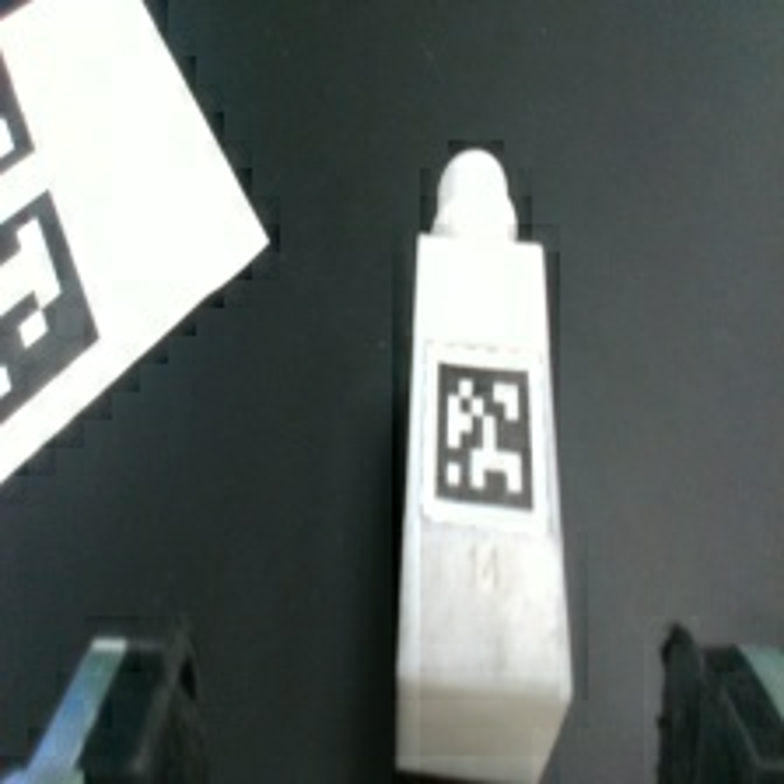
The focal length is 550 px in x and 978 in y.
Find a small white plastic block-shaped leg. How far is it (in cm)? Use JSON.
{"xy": [484, 656], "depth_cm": 9.8}
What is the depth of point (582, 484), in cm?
14.5
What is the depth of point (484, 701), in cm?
9.9
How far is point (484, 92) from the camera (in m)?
0.203
